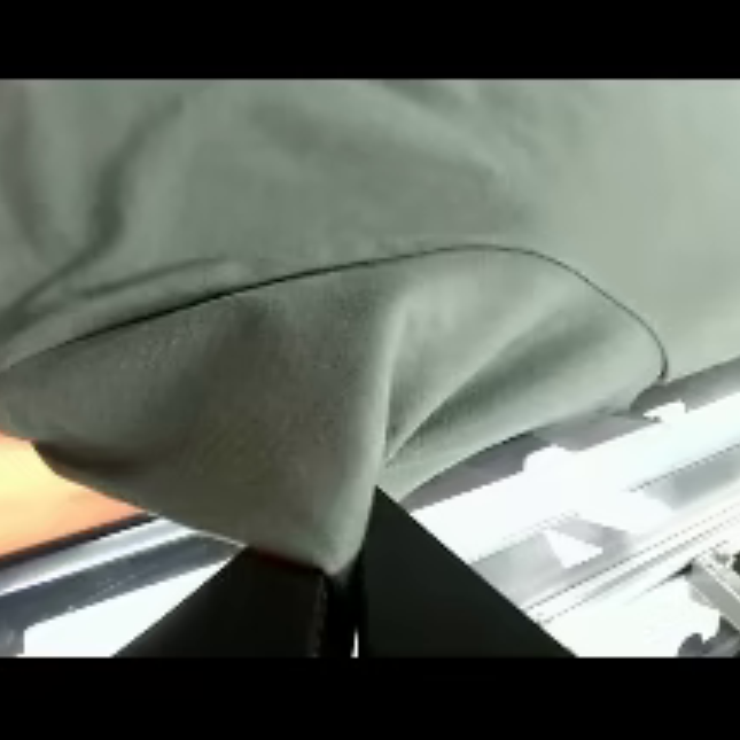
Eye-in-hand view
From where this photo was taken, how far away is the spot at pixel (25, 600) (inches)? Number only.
11.3
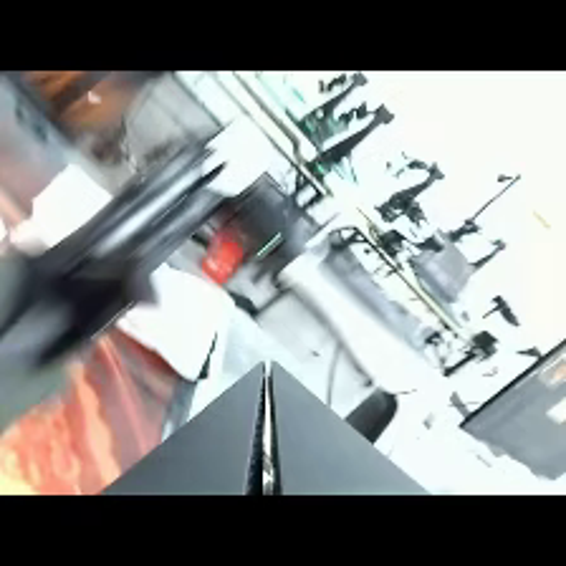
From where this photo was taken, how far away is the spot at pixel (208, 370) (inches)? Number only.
40.4
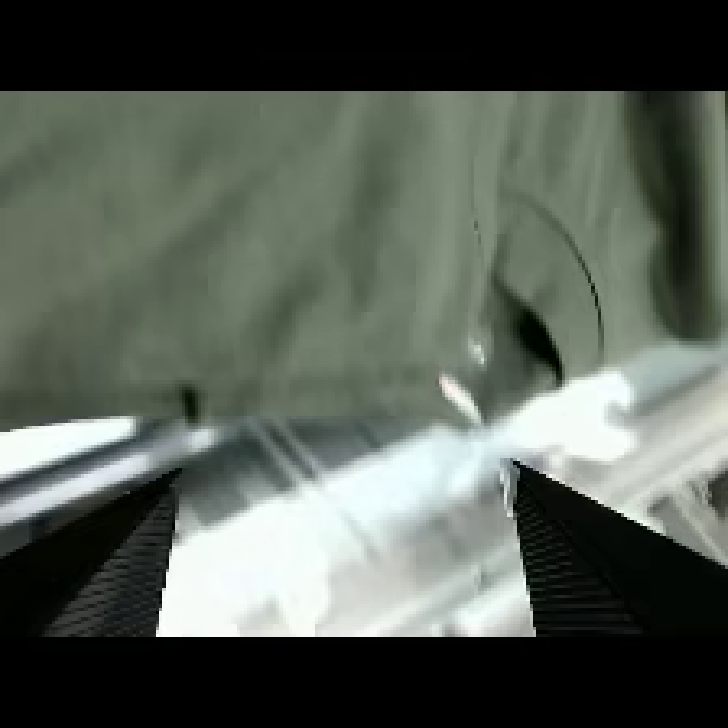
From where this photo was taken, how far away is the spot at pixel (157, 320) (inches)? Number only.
7.8
